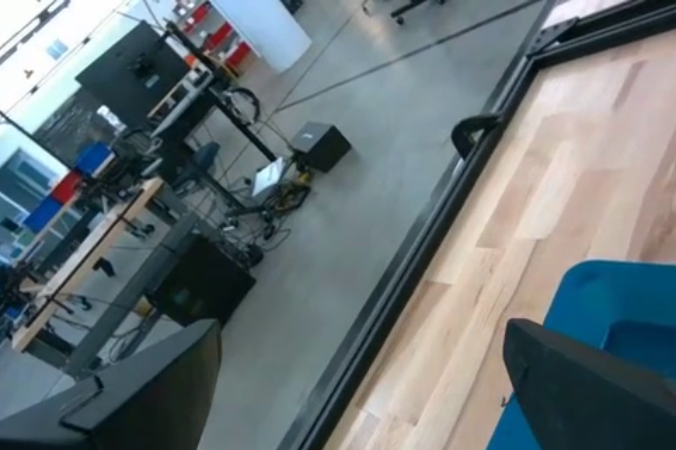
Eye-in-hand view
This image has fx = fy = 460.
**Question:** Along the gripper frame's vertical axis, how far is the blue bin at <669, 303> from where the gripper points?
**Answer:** down 8.7 centimeters

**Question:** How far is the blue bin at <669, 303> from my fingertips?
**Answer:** 32.3 centimeters

